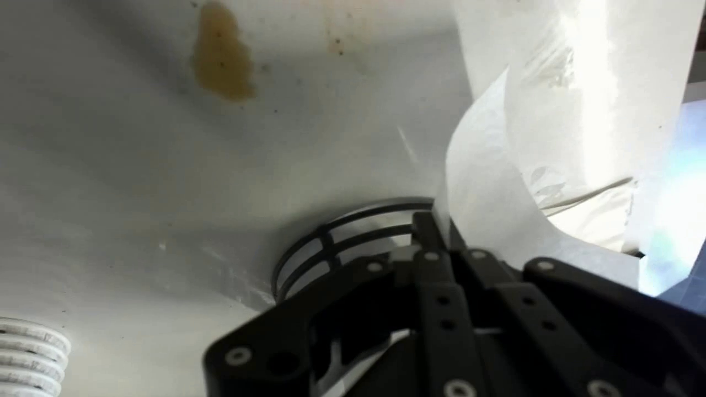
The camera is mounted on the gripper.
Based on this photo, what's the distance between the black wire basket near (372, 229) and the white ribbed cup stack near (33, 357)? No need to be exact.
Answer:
0.23 m
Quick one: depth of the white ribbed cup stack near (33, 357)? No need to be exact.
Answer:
0.25 m
